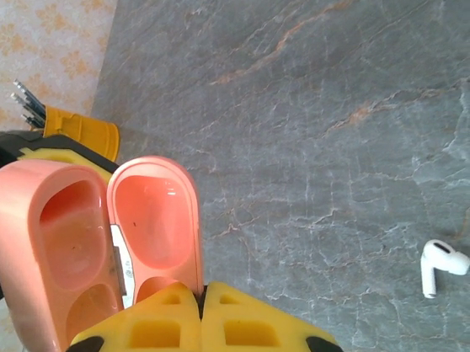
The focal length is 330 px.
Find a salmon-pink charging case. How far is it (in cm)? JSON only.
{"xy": [152, 203], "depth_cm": 8.3}
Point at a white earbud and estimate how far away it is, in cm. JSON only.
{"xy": [439, 256], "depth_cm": 18.1}
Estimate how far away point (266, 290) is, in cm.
27.8
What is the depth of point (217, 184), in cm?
34.4
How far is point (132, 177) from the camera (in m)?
0.078
